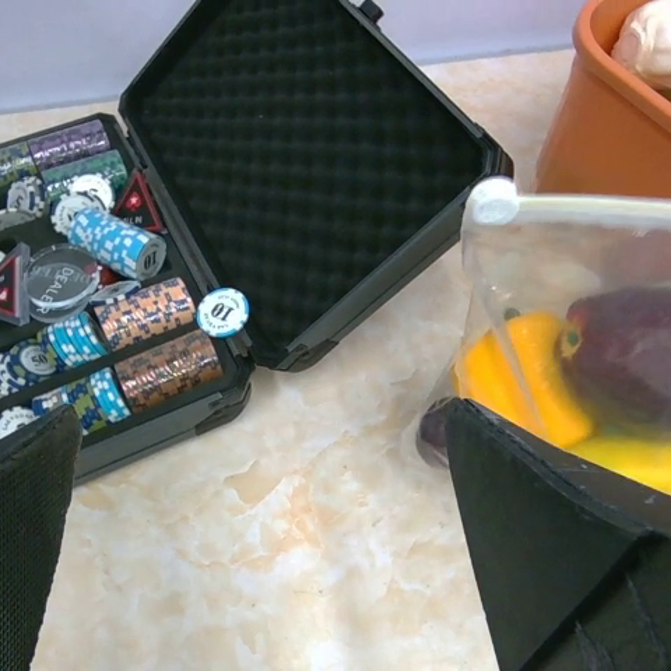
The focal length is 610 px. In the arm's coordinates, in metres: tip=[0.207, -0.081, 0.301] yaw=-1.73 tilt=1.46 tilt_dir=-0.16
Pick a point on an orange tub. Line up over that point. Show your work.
Orange tub: at (629, 147)
Spot straight below the gripper: (273, 614)
Error right in the picture ≈ 0.261 m
Error up in the picture ≈ 0.289 m
Picture right, in the arm's axes = (cos(yaw), sin(yaw)) = (cos(-1.73), sin(-1.73)) = (-0.159, -0.987)
Picture up, in the arm's axes = (-sin(yaw), cos(yaw)) = (0.987, -0.159)
Move = error right × picture right + error up × picture up = 0.261 × (-0.159, -0.987) + 0.289 × (0.987, -0.159) = (0.244, -0.304) m
New position = tip + move = (0.207, -0.081) + (0.244, -0.304) = (0.451, -0.385) m
Distance to move = √(0.244² + (-0.304)²) = 0.390 m
Lined up before moving (within 0.02 m)? 0.390 ≥ 0.02, so no
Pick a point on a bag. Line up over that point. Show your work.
Bag: at (654, 343)
Spot straight below the gripper: (273, 614)
Error right in the picture ≈ 0.166 m
Error up in the picture ≈ 0.074 m
Picture right, in the arm's axes = (cos(yaw), sin(yaw)) = (cos(-1.73), sin(-1.73)) = (-0.159, -0.987)
Picture up, in the arm's axes = (-sin(yaw), cos(yaw)) = (0.987, -0.159)
Move = error right × picture right + error up × picture up = 0.166 × (-0.159, -0.987) + 0.074 × (0.987, -0.159) = (0.047, -0.176) m
New position = tip + move = (0.207, -0.081) + (0.047, -0.176) = (0.254, -0.257) m
Distance to move = √(0.047² + (-0.176)²) = 0.182 m
Lined up before moving (within 0.02 m)? 0.182 ≥ 0.02, so no
